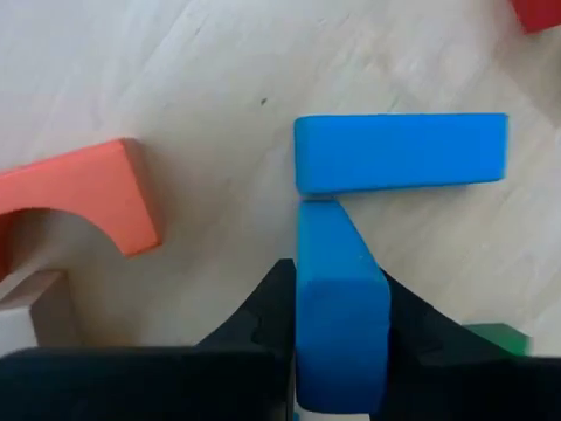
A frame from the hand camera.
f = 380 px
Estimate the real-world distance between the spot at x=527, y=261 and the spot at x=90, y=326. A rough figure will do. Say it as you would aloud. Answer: one hundred seventy-nine millimetres
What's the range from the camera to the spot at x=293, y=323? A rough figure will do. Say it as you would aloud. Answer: seventy millimetres
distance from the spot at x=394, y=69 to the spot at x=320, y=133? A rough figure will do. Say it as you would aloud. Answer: forty-three millimetres
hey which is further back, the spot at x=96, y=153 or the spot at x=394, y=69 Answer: the spot at x=394, y=69
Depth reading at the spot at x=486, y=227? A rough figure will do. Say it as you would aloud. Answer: one hundred fifty-eight millimetres
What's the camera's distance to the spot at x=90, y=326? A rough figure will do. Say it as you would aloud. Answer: one hundred twenty-five millimetres
